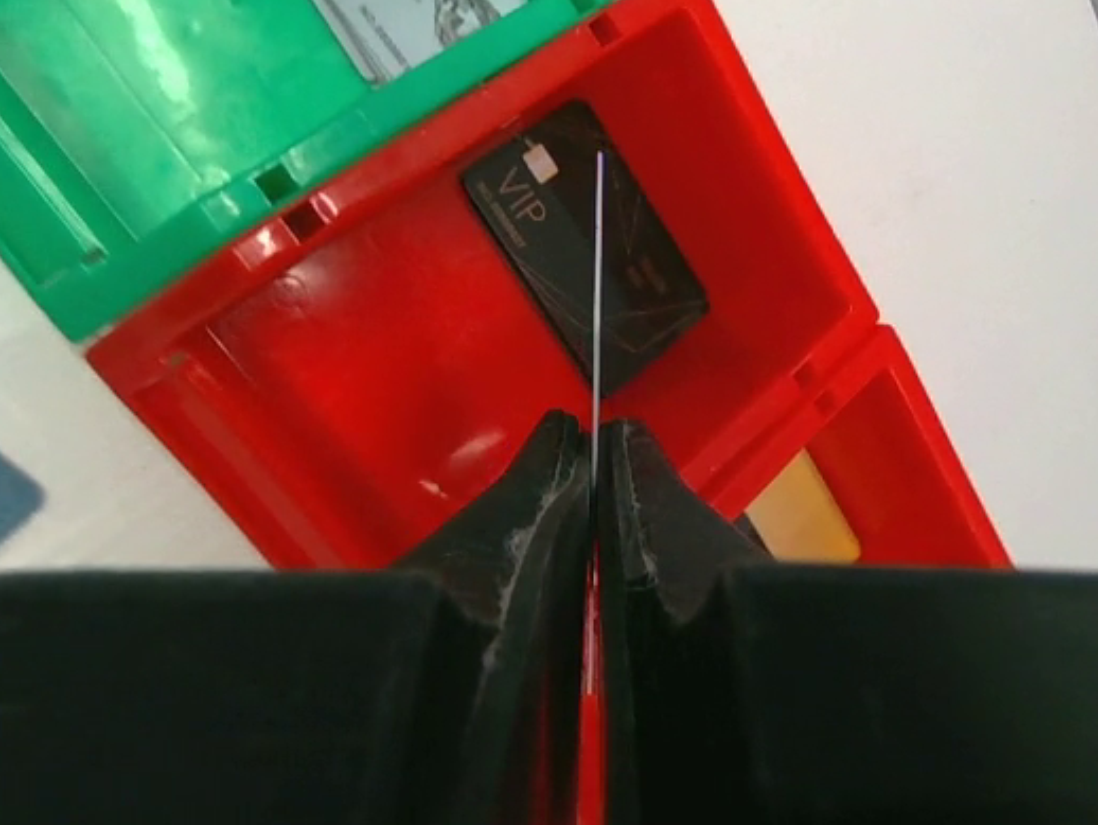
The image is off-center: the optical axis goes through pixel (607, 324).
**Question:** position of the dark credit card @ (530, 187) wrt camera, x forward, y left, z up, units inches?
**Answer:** (10.9, 1.0, 1.8)

